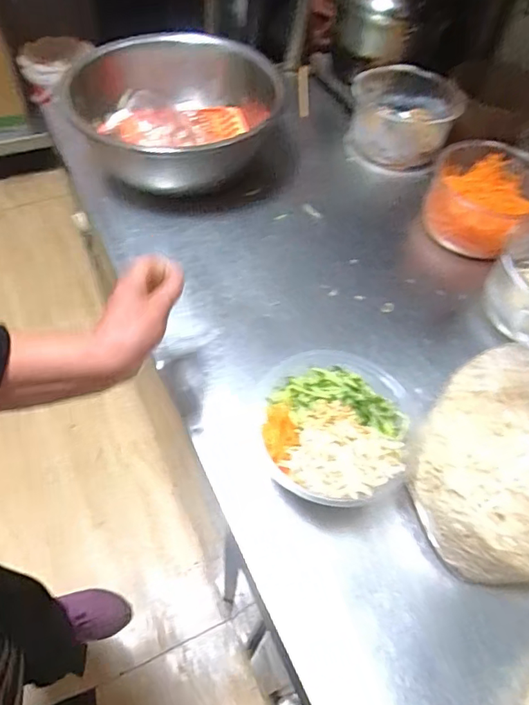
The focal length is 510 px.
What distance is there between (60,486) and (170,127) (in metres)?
0.94

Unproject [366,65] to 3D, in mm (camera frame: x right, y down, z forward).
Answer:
(190, -536, 958)

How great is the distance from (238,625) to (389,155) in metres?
1.04

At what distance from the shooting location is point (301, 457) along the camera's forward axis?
0.49 metres

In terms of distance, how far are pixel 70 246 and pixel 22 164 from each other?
1.436ft

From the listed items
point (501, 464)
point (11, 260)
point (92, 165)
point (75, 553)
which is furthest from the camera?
point (11, 260)

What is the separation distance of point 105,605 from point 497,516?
3.285 feet

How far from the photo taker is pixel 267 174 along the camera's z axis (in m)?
0.81

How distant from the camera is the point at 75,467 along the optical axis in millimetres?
1350

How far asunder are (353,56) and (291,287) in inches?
21.97

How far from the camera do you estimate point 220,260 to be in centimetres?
72.8

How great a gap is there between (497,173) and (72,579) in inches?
48.10

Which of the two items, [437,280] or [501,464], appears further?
[437,280]

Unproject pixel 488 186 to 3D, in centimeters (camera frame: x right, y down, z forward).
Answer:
(33.7, -25.0, 77.4)

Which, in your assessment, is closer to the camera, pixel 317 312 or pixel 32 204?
pixel 317 312

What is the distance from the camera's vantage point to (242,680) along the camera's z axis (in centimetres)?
110.7

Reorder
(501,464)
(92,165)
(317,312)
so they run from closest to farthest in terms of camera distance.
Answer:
(501,464) → (317,312) → (92,165)

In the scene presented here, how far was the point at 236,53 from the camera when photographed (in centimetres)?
87.9

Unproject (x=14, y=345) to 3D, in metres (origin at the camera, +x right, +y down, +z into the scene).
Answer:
(-0.190, -0.005, 0.391)

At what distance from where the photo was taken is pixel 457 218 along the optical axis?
0.76 m

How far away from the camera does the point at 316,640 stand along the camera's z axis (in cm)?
47.5

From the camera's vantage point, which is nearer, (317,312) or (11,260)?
(317,312)

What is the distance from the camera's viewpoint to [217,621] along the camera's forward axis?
3.839ft
